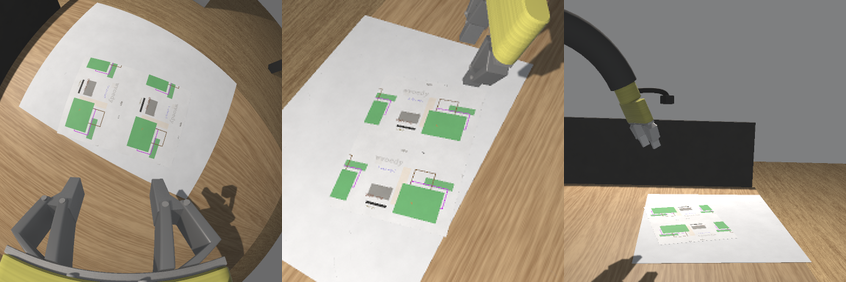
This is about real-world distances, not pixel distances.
How far is it from the spot at x=132, y=146 over to the spot at x=201, y=135?
Looks like 19.0cm.
Compute the depth difference, the spot at x=238, y=129 minus the spot at x=41, y=56.
Approximately 11.3cm.
How far does the spot at x=178, y=59 lie from the point of view of this shot?
Around 34.9cm.
Estimate, in the real 3D scene, the distance from the spot at x=238, y=129 to the spot at x=178, y=59.
I get 29.0cm.
Is it the case that the spot at x=132, y=146 lies farther from the camera than the spot at x=238, y=249?
No.
distance camera the spot at x=161, y=36
33.8cm.
Compute the norm of the vector from the spot at x=238, y=249 to the spot at x=161, y=36.
They're about 95.9cm apart.
